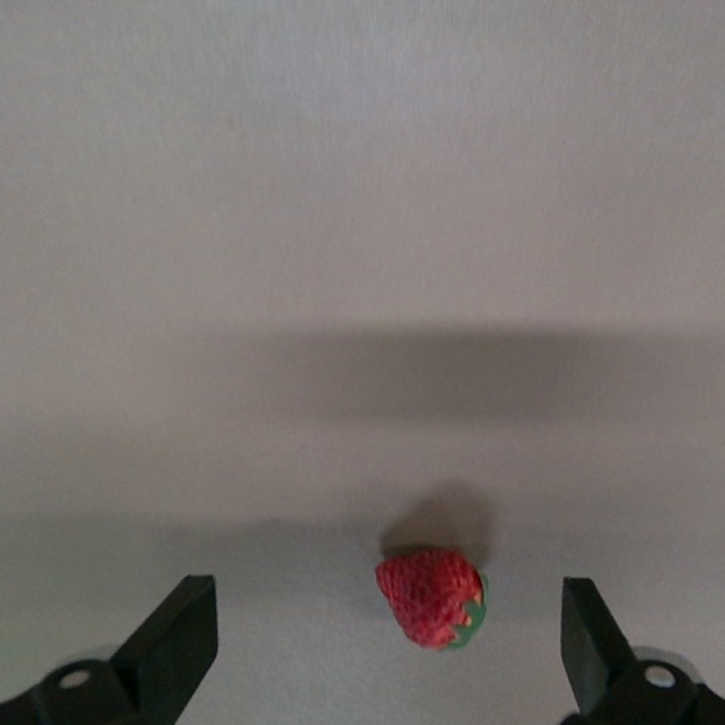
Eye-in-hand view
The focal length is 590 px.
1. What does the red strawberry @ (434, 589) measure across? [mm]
Maybe 30 mm.
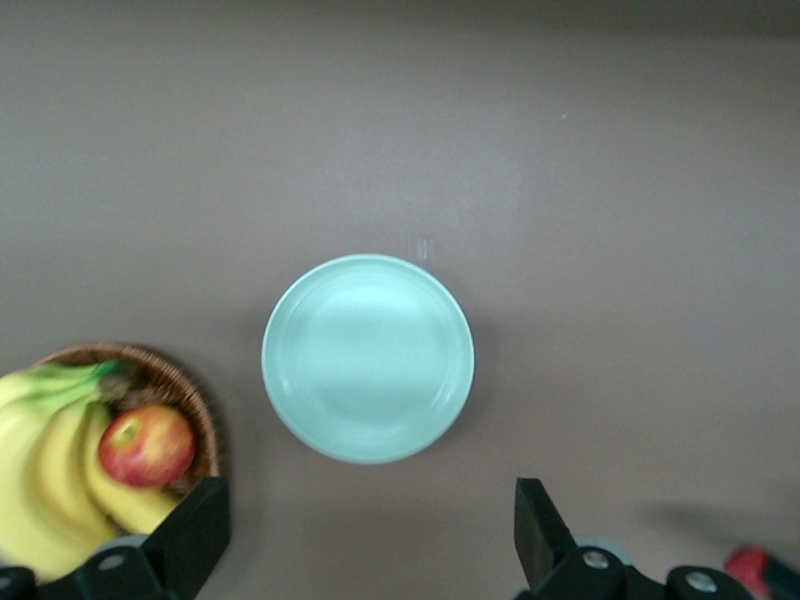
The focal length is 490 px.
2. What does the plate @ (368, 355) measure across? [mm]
Maybe 197 mm.
